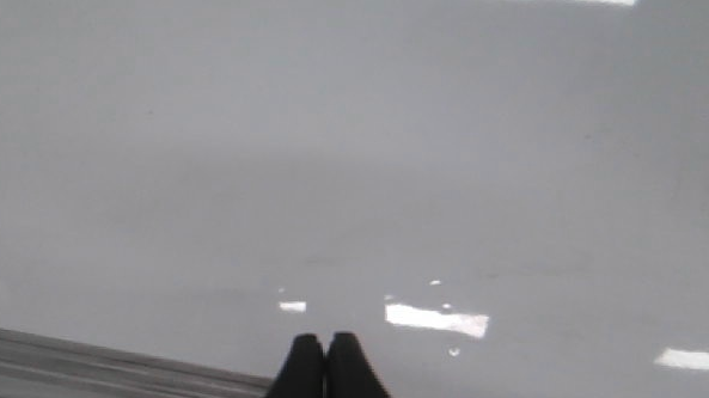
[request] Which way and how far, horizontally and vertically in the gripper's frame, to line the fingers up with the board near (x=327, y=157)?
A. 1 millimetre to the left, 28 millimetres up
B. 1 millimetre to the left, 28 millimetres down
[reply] A.
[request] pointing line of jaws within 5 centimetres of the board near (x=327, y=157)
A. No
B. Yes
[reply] B.
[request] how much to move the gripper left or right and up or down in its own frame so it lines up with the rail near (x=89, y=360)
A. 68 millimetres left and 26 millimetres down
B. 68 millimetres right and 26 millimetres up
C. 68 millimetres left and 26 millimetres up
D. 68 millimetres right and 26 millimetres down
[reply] A.
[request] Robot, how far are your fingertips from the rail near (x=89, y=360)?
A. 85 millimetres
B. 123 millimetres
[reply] A.
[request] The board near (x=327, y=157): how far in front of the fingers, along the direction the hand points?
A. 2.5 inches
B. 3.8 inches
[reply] A.
